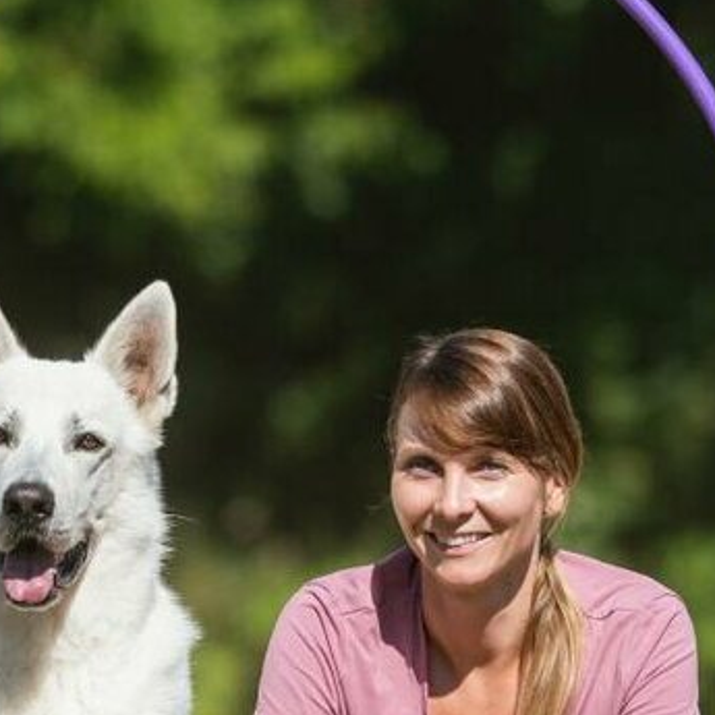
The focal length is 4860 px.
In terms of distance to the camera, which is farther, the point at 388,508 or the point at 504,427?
the point at 388,508

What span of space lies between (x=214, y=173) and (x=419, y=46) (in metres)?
6.40

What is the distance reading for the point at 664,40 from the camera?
12.4 metres

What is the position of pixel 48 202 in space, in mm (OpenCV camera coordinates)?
(-2185, -1100, 34387)

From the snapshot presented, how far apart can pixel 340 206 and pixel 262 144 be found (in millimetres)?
2978

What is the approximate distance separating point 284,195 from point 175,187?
5.61 m

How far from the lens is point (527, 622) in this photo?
38.9 feet

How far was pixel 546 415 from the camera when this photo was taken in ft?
37.7

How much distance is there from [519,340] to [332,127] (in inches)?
964

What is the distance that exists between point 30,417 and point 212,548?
26.4 metres

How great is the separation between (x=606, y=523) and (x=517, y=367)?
90.2 ft

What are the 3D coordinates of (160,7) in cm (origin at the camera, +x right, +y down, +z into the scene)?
(-136, -241, 3351)

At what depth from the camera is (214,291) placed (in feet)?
131

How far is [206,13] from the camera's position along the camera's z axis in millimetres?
33948

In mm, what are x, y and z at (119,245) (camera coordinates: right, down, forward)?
(-1732, -813, 35322)

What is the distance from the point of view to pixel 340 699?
38.9 feet

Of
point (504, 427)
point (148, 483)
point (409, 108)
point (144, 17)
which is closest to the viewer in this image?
point (504, 427)

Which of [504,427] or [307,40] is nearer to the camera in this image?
[504,427]

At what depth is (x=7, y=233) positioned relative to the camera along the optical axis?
127ft

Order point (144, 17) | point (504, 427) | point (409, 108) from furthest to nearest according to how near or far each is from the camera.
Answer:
point (409, 108) > point (144, 17) > point (504, 427)

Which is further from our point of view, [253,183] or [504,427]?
[253,183]

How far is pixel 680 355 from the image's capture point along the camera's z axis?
39.5 metres

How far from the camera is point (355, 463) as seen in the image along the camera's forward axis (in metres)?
40.5
